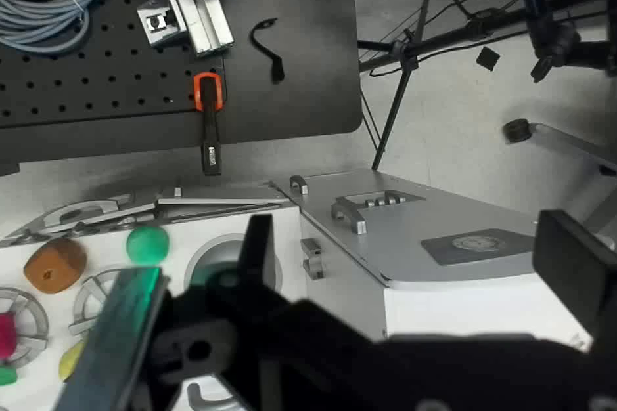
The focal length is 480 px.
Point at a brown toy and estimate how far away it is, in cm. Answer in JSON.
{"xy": [53, 269], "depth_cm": 69.0}
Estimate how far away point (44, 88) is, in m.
0.483
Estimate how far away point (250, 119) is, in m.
0.532
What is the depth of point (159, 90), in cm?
50.5
